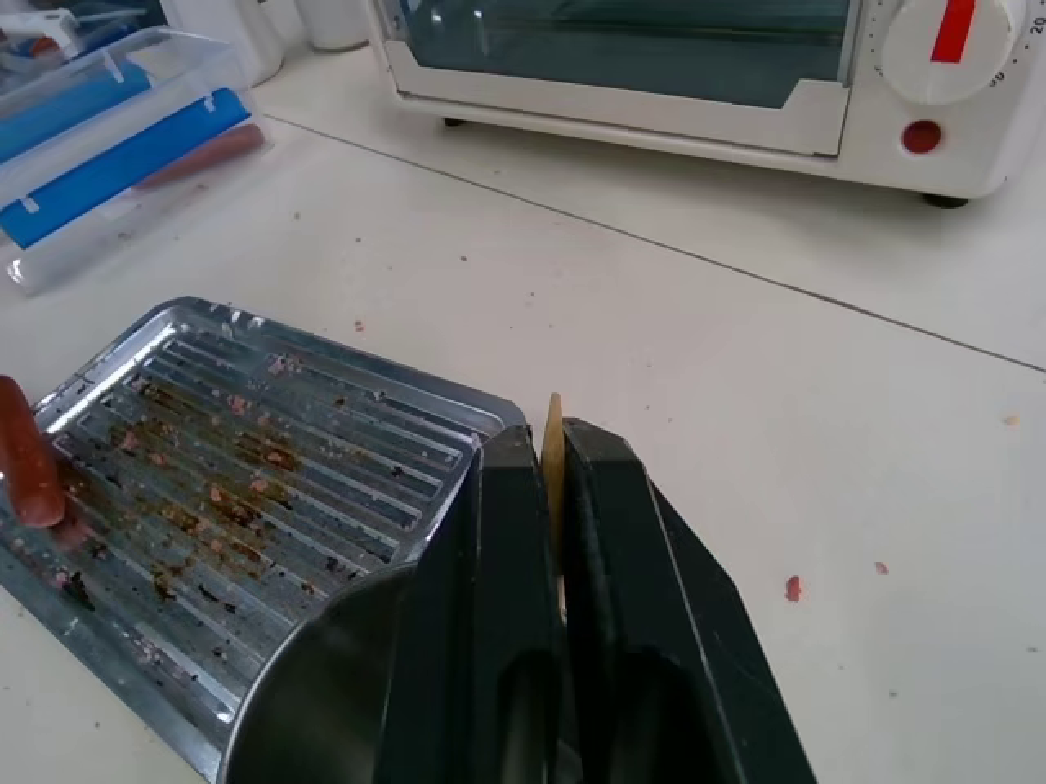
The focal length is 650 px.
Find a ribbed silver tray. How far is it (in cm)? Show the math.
Pixel: (252, 464)
Opposite edges: (72, 651), (347, 348)
Apparent size = sqrt((347 - 72)^2 + (651 - 348)^2) = 409 px
Physical size: about 14.7 cm
Distance = focal length * physical size / apparent size = 650 * 14.7 / 409 = 23.4 cm
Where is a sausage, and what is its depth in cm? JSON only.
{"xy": [26, 464], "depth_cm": 25.2}
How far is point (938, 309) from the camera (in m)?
0.241
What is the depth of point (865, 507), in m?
0.195
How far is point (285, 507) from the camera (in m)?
0.235
